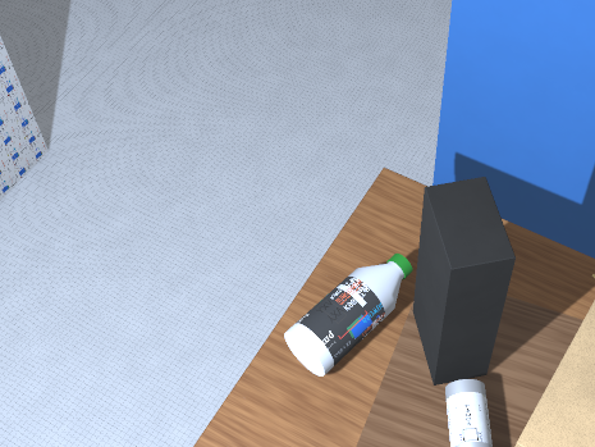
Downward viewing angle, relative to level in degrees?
55°

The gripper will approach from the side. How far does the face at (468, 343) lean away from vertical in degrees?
0°

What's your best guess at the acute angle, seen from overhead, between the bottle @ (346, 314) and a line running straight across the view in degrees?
44°

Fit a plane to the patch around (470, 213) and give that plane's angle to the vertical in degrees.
90°

